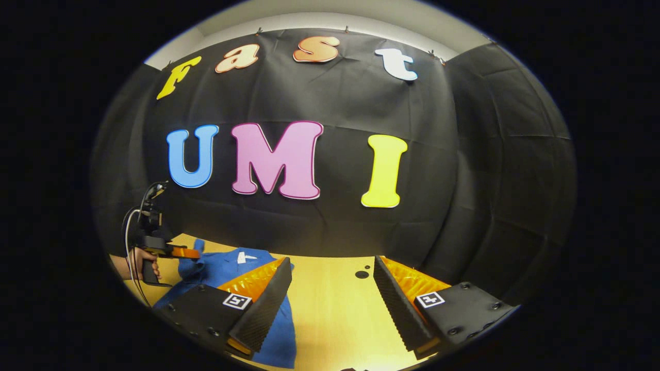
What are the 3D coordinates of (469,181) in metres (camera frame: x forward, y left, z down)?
(0.563, -0.641, -0.041)

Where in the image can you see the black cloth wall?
(464, 170)

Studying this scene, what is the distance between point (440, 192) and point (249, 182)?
82.6cm

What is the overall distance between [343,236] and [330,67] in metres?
0.809

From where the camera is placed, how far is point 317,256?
27.29 inches

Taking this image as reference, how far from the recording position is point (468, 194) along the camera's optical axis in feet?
1.843

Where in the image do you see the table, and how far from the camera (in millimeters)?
[330,309], 374 millimeters

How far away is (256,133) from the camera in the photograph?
1.720ft

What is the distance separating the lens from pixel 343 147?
570mm

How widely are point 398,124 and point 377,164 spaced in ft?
0.704

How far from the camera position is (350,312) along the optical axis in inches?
14.25

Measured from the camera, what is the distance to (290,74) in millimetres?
486

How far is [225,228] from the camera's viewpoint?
62.6cm

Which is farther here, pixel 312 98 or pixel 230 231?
pixel 230 231

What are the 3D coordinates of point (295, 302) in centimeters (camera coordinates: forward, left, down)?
(39.0, 11.3, 40.2)

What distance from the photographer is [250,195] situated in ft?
1.924

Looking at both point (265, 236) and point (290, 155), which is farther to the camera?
point (265, 236)

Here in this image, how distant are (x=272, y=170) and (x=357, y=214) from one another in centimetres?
37.3
